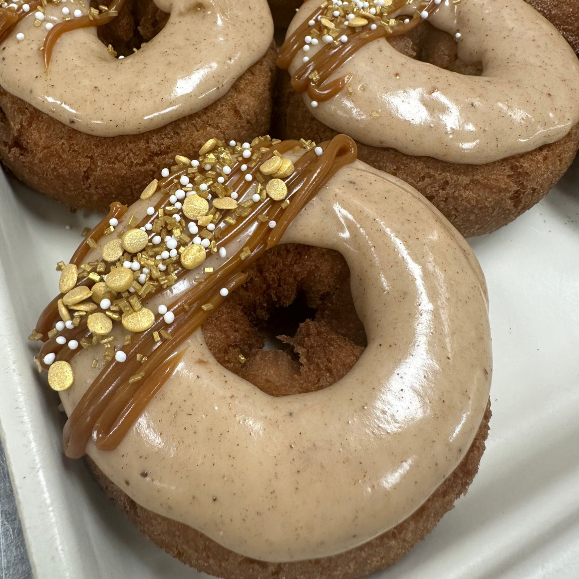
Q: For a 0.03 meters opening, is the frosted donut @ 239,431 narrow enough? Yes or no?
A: no
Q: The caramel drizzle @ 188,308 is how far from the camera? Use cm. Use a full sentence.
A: The estimated depth of the caramel drizzle @ 188,308 from the camera is 14.7 centimeters.
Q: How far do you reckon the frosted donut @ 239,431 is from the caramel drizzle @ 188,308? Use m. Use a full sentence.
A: The segment joining the frosted donut @ 239,431 and the caramel drizzle @ 188,308 has a length of 0.025 meters.
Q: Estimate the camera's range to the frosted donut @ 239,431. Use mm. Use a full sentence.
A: The distance between the lens and the frosted donut @ 239,431 is 140 millimeters.
